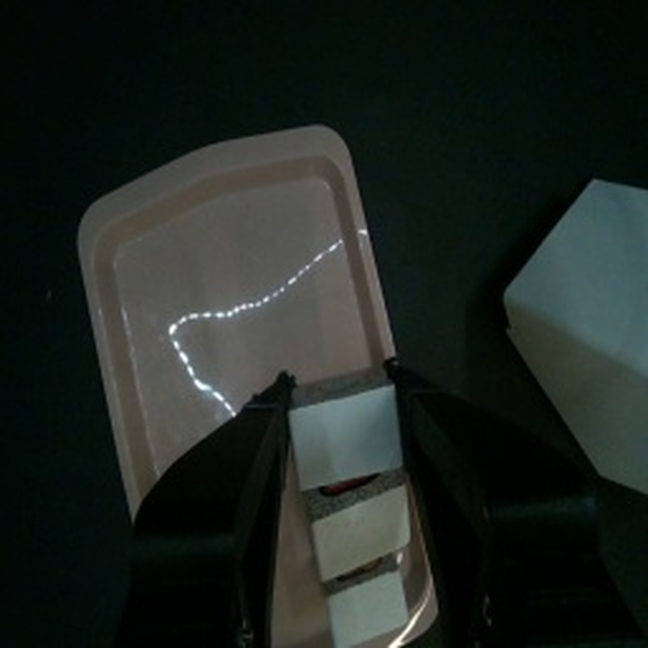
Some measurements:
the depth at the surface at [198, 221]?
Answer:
0.184 m
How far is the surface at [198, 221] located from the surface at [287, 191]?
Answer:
0.043 m
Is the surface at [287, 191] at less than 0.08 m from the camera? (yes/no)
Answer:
no
